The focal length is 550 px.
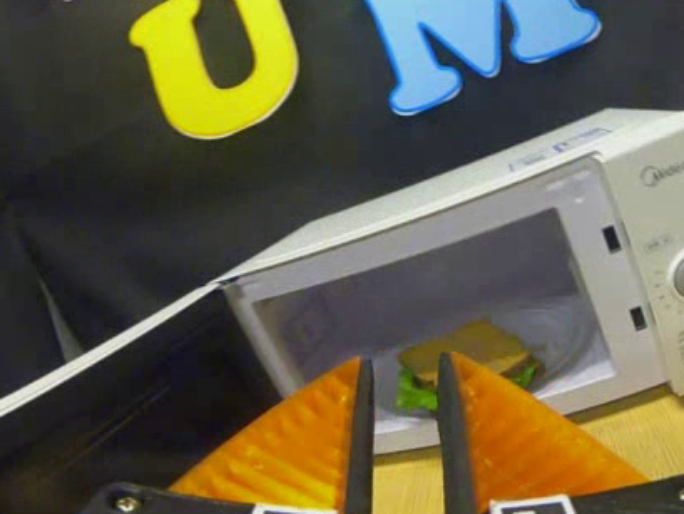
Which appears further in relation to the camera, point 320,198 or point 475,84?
point 320,198

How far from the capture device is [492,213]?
338 millimetres

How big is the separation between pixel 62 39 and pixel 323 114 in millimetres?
600

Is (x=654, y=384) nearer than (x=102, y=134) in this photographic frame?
Yes

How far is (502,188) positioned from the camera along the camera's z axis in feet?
1.092

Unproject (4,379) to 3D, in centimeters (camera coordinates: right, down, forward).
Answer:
(-64.9, 30.8, 89.6)

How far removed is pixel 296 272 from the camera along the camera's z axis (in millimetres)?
391

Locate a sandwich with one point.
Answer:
(472, 344)

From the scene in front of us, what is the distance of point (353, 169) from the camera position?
2.687 feet

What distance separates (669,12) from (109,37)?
38.13 inches

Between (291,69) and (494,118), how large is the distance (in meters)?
0.328

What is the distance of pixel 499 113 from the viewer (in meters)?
0.735

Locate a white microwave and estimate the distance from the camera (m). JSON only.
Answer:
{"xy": [586, 191], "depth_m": 0.315}

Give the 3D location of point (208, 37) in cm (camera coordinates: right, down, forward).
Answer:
(-23.6, -41.1, 83.8)

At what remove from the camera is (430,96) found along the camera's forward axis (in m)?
0.756

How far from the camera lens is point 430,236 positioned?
0.354 meters

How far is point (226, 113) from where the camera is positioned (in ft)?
2.804

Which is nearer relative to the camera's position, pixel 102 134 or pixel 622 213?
pixel 622 213

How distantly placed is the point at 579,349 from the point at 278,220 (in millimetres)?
568
